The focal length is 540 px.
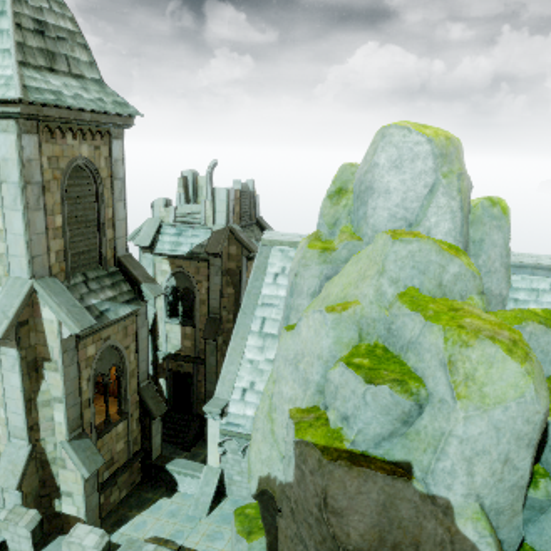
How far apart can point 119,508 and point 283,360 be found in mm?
12361

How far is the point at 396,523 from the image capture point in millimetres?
7665

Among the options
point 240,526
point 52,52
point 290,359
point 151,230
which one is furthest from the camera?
point 151,230

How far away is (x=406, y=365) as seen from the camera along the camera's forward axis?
8376mm

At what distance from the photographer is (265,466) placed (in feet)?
34.7

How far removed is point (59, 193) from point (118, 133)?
3.64m

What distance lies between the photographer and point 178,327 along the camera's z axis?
3059 centimetres

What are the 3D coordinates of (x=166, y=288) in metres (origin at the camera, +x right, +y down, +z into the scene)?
(-6.18, 0.88, 30.39)

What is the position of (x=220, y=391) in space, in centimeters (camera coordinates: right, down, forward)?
(-213, 452, 2034)

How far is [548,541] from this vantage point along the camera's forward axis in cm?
862

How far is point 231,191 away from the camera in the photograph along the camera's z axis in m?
29.2

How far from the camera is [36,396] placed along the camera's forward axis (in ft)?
52.4

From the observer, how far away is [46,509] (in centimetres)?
1681

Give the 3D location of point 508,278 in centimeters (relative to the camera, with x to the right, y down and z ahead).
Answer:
(504, 12, 1168)

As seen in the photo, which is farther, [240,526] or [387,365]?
[240,526]

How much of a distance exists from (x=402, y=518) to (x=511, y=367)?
270 cm

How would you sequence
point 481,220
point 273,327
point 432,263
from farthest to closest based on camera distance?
point 273,327 > point 481,220 > point 432,263

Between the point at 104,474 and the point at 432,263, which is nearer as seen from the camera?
the point at 432,263

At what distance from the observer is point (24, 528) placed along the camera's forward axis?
1486cm

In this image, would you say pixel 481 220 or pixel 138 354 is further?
pixel 138 354

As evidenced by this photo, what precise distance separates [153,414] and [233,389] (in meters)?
3.23

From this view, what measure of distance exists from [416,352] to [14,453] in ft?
44.0

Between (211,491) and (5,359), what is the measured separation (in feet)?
29.0
